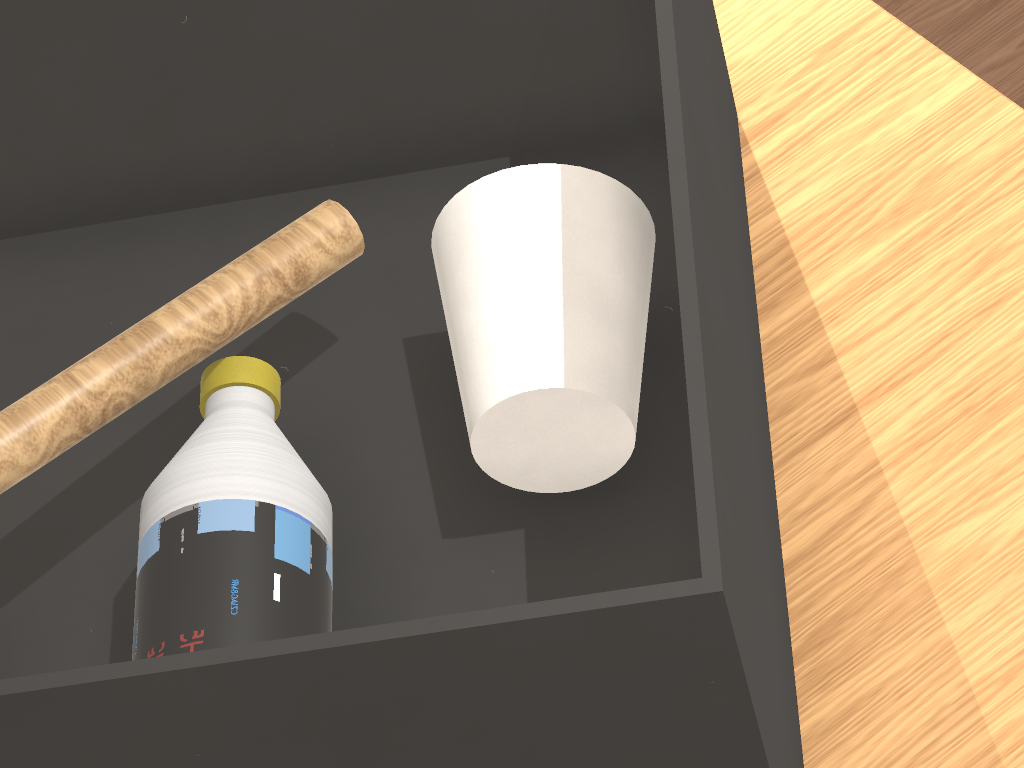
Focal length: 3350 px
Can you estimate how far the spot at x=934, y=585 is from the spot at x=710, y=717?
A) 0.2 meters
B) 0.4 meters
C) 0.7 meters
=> A)
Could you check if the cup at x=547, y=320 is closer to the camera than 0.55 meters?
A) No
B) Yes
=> A)
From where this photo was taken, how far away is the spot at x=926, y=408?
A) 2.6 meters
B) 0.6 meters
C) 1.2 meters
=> C)
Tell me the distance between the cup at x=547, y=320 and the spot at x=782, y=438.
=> 0.1 meters
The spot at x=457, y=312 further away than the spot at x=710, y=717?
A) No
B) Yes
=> B)
